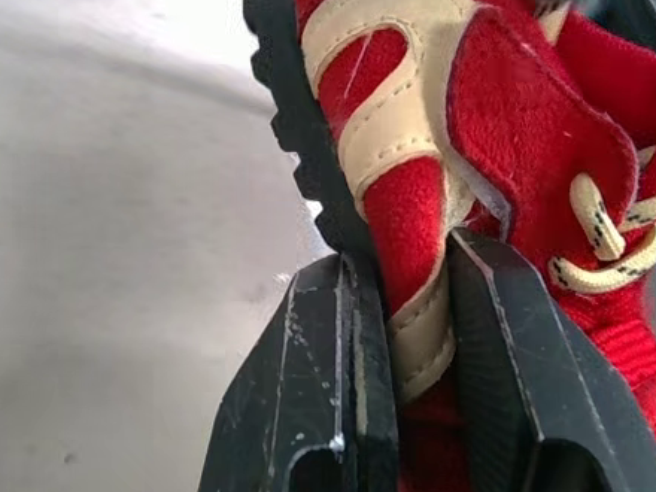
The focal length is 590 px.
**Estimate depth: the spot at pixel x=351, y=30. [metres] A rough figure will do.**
0.09 metres

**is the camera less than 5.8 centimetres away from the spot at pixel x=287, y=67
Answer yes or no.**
No

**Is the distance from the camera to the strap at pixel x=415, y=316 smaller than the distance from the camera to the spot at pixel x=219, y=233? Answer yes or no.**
Yes

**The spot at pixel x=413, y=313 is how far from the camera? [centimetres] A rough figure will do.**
8 centimetres

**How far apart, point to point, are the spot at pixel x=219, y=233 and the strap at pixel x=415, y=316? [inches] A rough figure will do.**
7 inches

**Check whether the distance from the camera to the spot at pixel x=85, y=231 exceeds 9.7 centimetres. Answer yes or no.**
Yes

